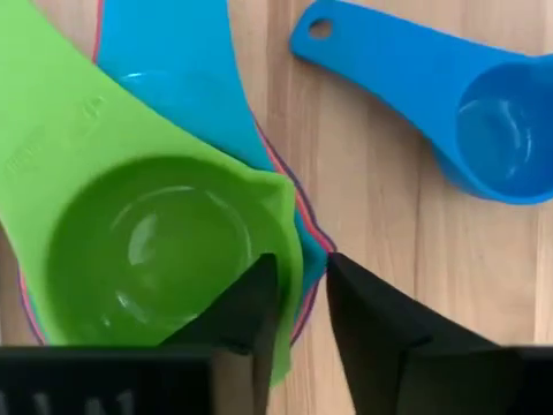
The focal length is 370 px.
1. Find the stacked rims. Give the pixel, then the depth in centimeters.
(298, 251), 10.4 centimeters
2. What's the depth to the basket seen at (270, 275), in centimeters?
basket not found
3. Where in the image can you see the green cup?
(146, 241)
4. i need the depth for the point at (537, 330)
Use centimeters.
19.6
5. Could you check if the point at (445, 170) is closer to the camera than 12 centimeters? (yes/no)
no
